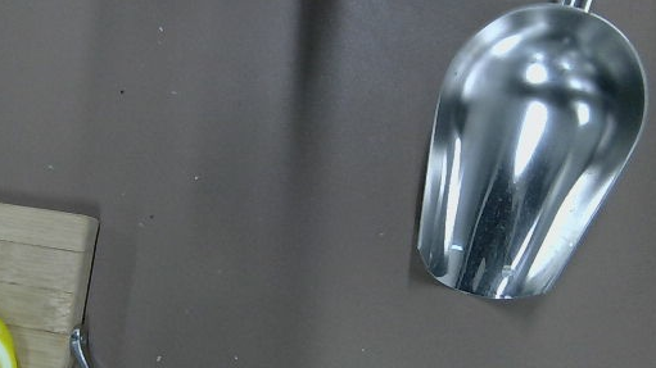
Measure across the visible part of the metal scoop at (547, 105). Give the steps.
Real span ≈ 9.5 cm
Edges: (444, 81), (640, 127)
Span in the image = √((640 − 444)² + (127 − 81)²) = 201 px
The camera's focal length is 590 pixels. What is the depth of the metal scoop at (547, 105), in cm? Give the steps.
Distance = focal length × real span / span in the image = 590 × 9.5 / 201 = 27.9 cm
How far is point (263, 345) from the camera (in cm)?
32.9
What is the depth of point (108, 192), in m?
0.343
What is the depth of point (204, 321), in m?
0.332
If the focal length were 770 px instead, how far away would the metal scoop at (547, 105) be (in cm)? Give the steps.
Distance = focal length × real span / span in the image = 770 × 9.5 / 201 = 36.4 cm
